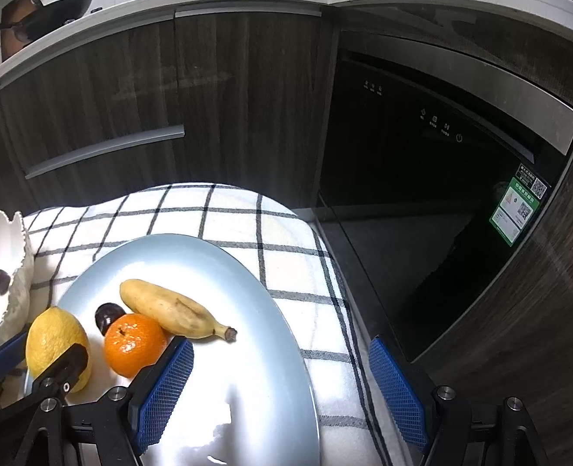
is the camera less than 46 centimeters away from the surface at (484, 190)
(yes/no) Yes
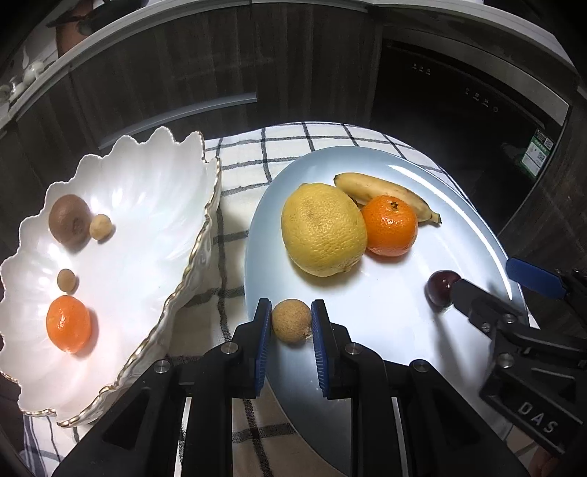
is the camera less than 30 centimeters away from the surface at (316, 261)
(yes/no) Yes
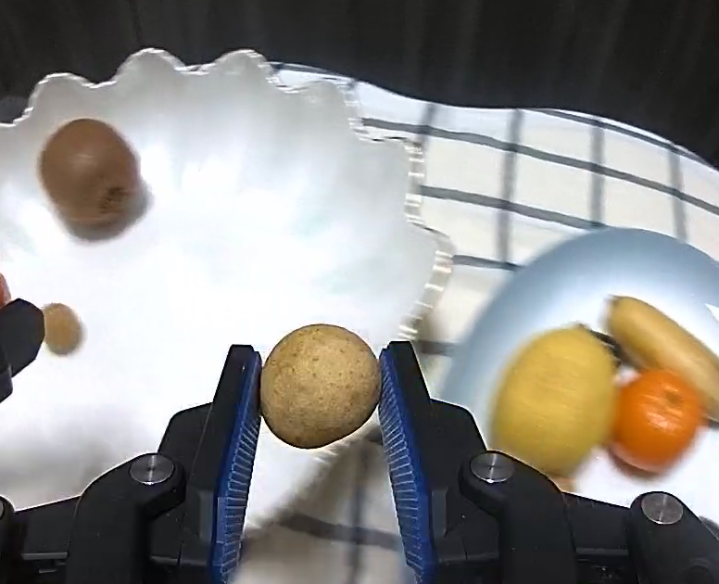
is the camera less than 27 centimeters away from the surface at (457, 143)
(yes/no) No
